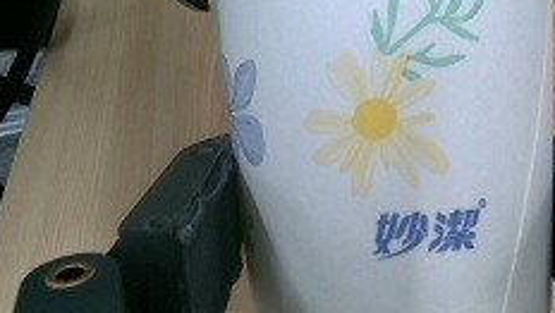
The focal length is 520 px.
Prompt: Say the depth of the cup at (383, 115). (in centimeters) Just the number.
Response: 6.5

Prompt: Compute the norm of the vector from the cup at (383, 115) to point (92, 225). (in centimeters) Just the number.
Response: 23.3

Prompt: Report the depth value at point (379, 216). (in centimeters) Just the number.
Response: 6.9

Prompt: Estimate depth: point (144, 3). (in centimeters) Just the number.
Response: 40.1

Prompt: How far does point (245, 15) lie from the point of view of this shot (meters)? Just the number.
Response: 0.071

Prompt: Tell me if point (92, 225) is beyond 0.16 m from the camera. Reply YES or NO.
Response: YES

